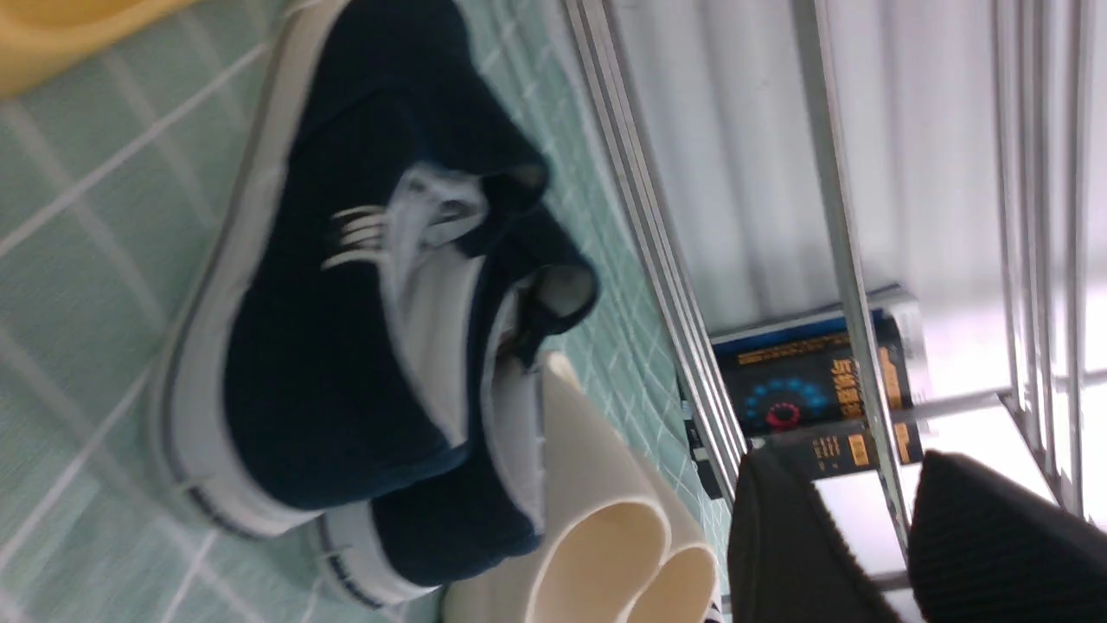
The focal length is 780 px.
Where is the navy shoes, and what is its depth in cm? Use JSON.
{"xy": [346, 328], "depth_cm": 22.2}
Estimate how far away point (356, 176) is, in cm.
25.0
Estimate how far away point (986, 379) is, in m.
0.85
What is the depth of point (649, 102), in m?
0.74
